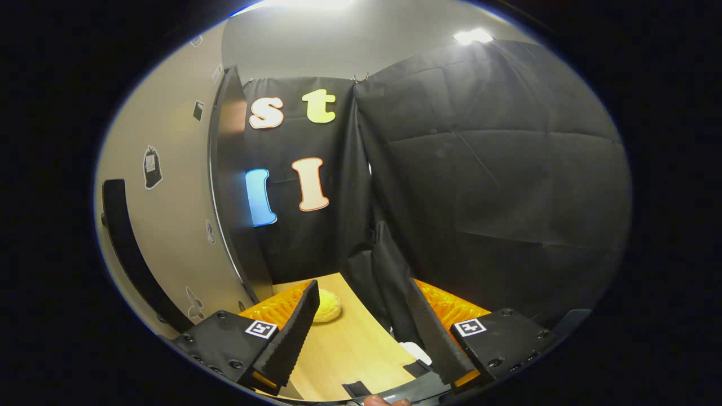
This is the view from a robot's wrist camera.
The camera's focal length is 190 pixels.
nearer to lens (the spot at pixel (246, 282) / the spot at pixel (419, 108)) = The spot at pixel (246, 282).
lens-to-spot at pixel (476, 231) distance = 54.5 cm.
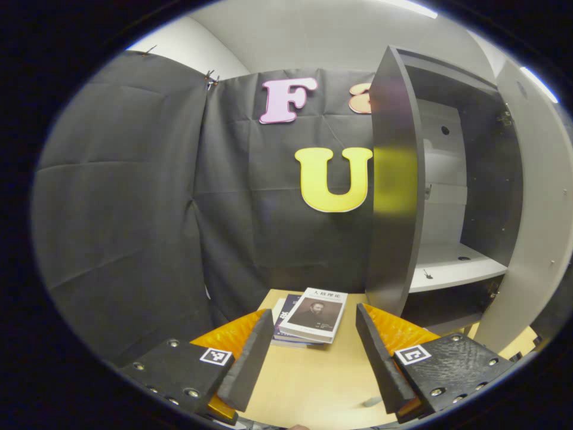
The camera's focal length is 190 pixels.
nearer to lens (the spot at pixel (274, 178) / the spot at pixel (394, 269)) = The spot at pixel (394, 269).
lens-to-spot at pixel (168, 160) distance = 72.3 cm.
